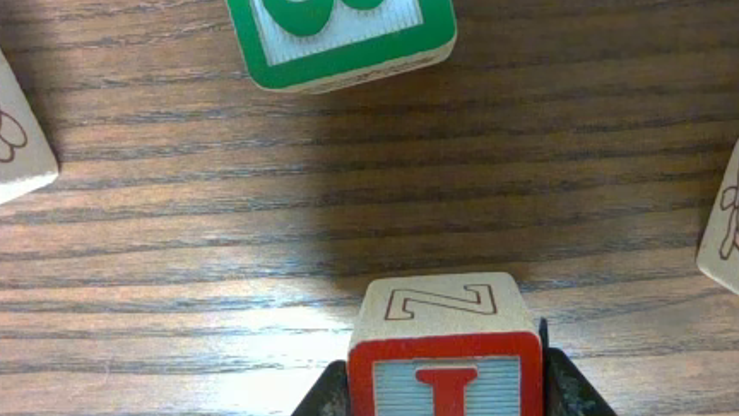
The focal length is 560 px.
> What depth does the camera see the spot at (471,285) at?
10.4cm from the camera.
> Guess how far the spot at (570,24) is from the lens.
It's 10.2cm away.
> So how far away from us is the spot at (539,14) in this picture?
The depth is 10.2cm.
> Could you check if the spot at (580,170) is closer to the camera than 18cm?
Yes
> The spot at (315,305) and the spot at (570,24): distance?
Roughly 7.5cm.
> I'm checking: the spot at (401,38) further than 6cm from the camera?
Yes
